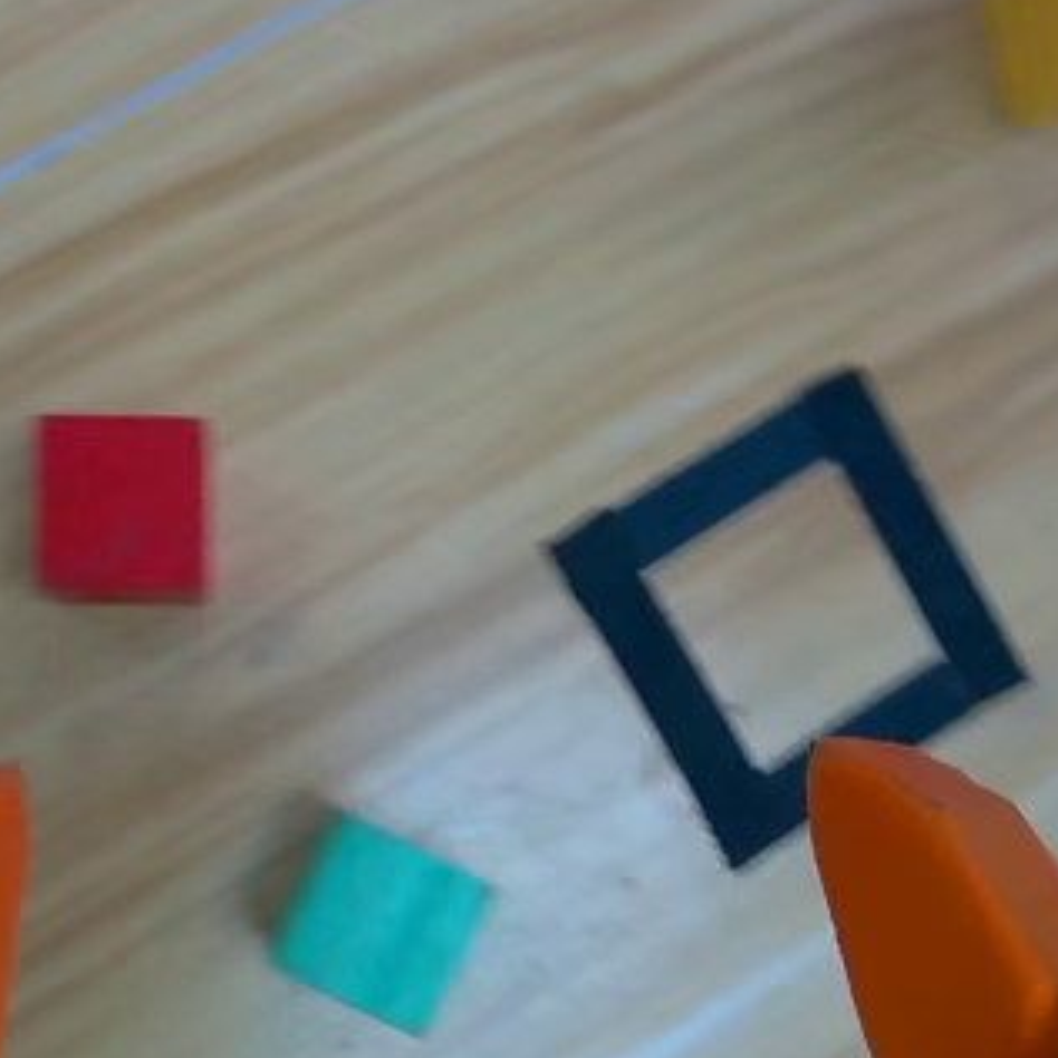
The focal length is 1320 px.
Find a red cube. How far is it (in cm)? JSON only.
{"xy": [122, 480], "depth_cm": 30.1}
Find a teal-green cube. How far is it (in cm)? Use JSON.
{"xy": [383, 919], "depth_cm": 30.7}
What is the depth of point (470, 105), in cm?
34.8
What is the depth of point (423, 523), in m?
0.348
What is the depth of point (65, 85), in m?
0.337
